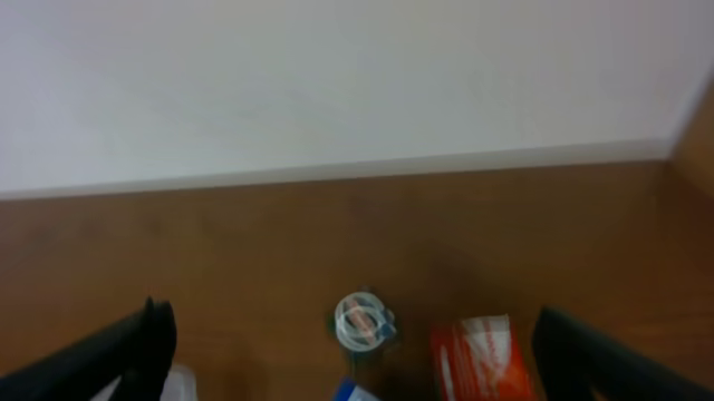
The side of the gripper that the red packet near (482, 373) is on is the right.
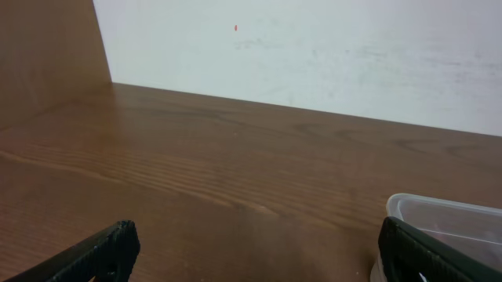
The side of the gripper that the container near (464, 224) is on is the right.
